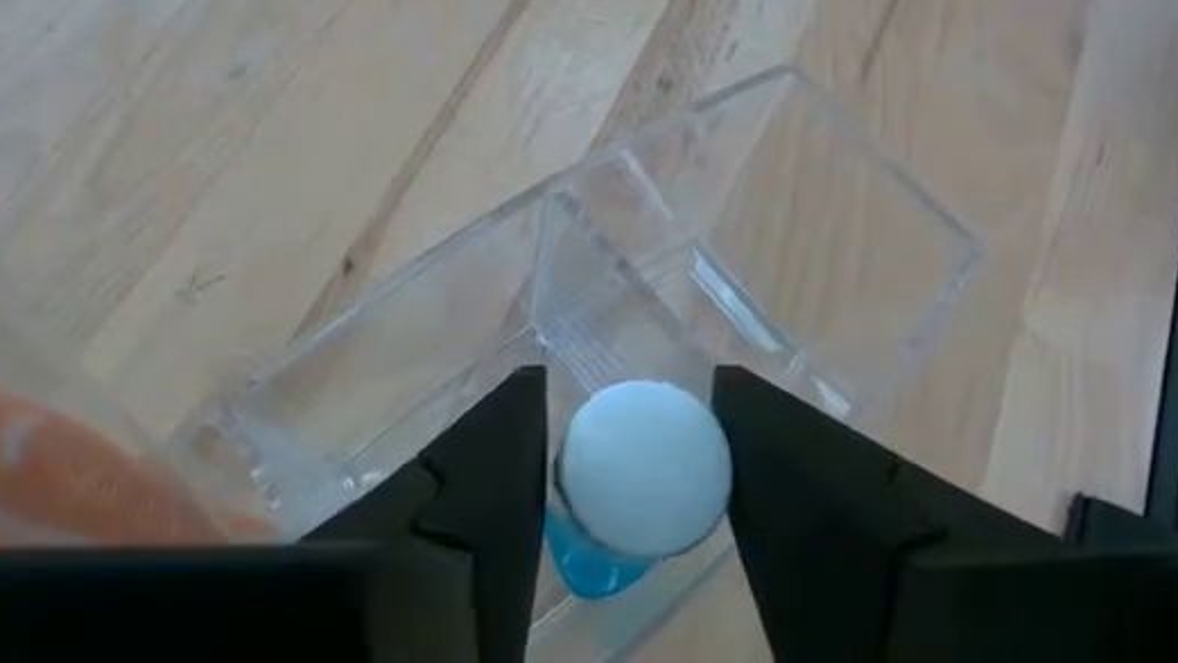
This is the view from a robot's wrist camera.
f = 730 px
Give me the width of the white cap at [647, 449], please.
2.1 cm

